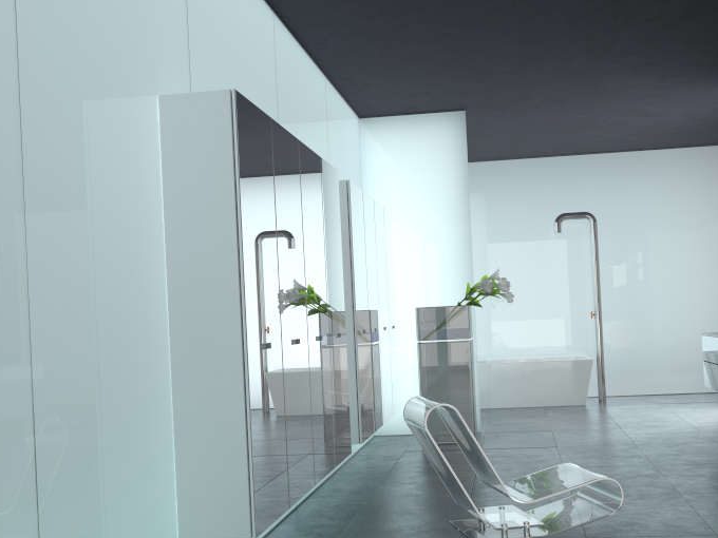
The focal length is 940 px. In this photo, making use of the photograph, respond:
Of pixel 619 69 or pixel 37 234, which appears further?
pixel 619 69

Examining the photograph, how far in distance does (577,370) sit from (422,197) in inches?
156

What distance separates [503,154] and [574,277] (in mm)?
2215

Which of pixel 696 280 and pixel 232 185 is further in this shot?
pixel 696 280

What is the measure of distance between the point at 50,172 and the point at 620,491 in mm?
3978

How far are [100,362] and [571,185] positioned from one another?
1160 centimetres

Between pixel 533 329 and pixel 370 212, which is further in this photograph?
pixel 533 329

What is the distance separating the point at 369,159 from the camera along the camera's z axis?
36.5 ft

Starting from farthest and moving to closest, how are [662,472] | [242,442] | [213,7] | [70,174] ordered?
[662,472] → [213,7] → [242,442] → [70,174]

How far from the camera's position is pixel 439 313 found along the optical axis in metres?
10.1

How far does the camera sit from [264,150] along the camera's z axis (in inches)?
203

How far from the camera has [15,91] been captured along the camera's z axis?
337 centimetres

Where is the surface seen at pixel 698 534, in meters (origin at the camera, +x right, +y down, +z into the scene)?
(2.06, 1.61, 5.56)

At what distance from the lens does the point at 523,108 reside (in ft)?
36.2

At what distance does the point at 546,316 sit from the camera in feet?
47.5

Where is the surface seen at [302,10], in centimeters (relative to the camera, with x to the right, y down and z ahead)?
(-43, -198, 726)

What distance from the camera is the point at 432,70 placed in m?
9.17

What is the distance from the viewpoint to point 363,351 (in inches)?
319

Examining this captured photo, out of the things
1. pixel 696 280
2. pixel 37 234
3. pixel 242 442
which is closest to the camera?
pixel 37 234

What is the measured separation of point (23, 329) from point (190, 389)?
4.68 feet

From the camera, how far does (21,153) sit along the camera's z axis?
338cm

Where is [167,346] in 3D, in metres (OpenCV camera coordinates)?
(-0.94, 0.38, 4.64)

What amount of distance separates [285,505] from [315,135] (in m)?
4.25
